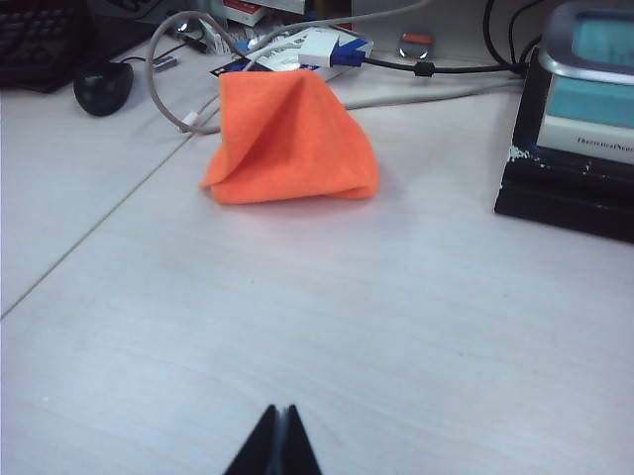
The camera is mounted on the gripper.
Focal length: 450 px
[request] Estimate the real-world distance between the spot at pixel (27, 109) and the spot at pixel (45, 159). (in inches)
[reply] Roughly 5.2 inches.
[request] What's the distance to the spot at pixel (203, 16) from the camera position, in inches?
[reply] 25.7 inches, roughly.
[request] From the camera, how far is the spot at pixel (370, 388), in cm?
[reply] Estimated at 28.2 centimetres.
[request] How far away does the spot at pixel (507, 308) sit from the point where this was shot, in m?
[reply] Roughly 0.317 metres.
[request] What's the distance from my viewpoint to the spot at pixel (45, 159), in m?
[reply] About 0.479 metres from the camera.
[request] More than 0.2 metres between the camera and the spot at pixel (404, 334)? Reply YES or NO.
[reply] YES
